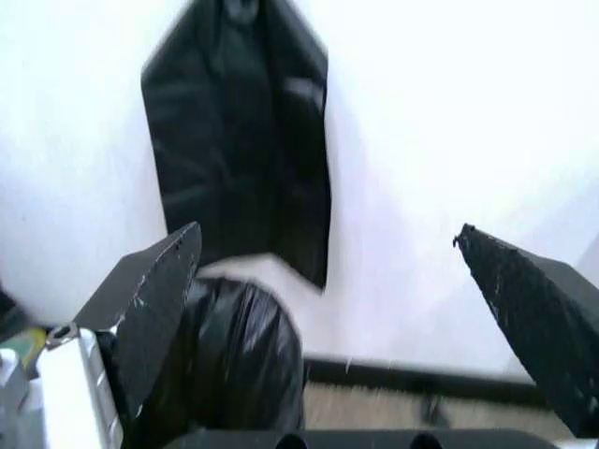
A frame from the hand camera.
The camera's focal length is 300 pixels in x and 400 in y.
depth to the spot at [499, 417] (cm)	55.6
